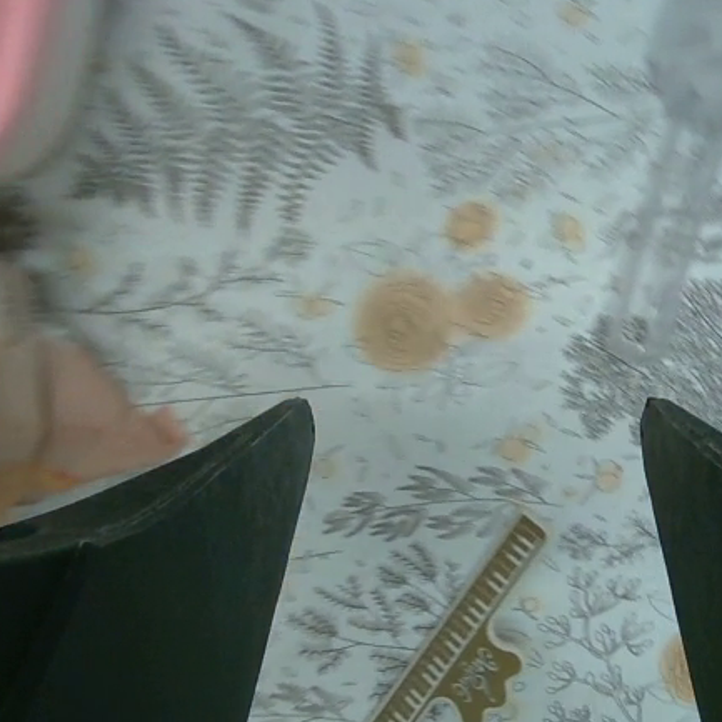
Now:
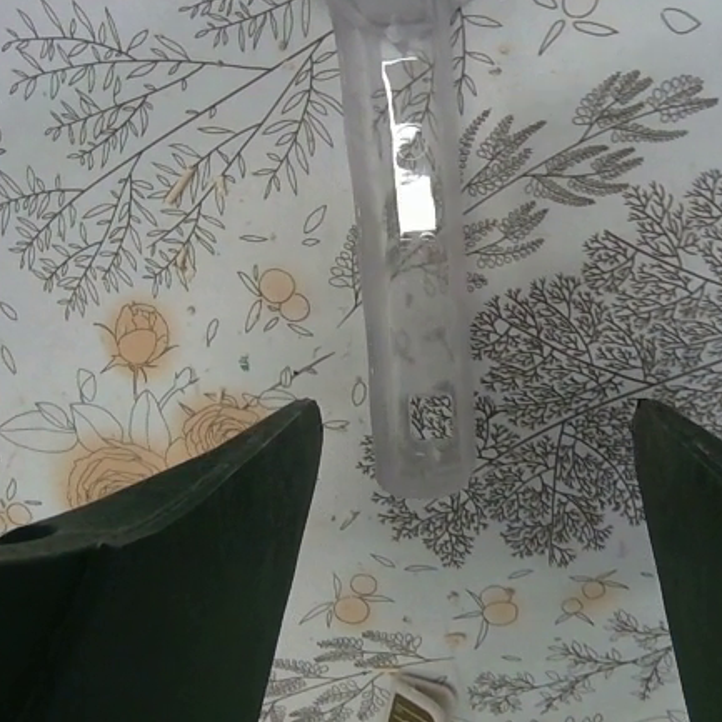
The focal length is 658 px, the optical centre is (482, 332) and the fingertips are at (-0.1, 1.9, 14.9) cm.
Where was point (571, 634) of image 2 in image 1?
[644, 511]
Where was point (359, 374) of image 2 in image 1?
[592, 295]
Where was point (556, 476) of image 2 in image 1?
[677, 398]
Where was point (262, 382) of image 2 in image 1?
[531, 279]
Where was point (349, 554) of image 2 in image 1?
[530, 408]
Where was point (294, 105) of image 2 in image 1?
[624, 140]
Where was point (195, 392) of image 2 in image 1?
[487, 269]
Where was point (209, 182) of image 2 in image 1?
[557, 157]
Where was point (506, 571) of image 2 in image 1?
[622, 452]
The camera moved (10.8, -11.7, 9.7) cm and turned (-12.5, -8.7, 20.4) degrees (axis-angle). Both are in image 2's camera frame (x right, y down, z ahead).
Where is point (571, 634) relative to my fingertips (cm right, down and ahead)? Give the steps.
Same point in image 1: (644, 511)
Lens distortion: small
Without the rotation = (644, 511) rotated by (12.5, 8.7, -20.4) degrees = (777, 285)
Shift in y = 285 - 634 = -349 px
Pixels from centre = 285 - 332 = -47 px
Depth = (focal length × move down - pixels from centre × move ahead) / shift = (658 × (-11.7) - (-47) × 9.7) / (-349) = (-7698.6 - (-455.9)) / (-349) = -7242.7 / (-349) = 20.8 cm
Right of the camera = (x - centre x) × depth / focal length = (571 - 482) × 20.8 / 658 = 2.8 cm
Down from the camera = (y - centre y) × depth / focal length = (634 - 332) × 20.8 / 658 = 9.5 cm
Offset = (right, down, depth) - fingertips = (2.8, 9.5, 20.8) - (-0.1, 1.9, 14.9) = (2.9, 7.6, 5.9) cm
Between the fingers? no
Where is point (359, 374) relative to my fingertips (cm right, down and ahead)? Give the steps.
Same point in image 1: (592, 295)
Lens distortion: small
Without the rotation = (592, 295) rotated by (12.5, 8.7, -20.4) degrees = (655, 87)
Shift in x = 655 - 359 = 296 px
Pixels from centre = 655 - 482 = 173 px
Depth = (focal length × move right - pixels from centre × move ahead) / shift = (658 × 10.8 - 173 × 9.7) / 296 = (7106.4 - 1678.1) / 296 = 5428.3 / 296 = 18.3 cm
Right of the camera = (x - centre x) × depth / focal length = (359 - 482) × 18.3 / 658 = -3.4 cm
Down from the camera = (y - centre y) × depth / focal length = (374 - 332) × 18.3 / 658 = 1.2 cm
Offset = (right, down, depth) - fingertips = (-3.4, 1.2, 18.3) - (-0.1, 1.9, 14.9) = (-3.3, -0.7, 3.4) cm
Between the fingers? no
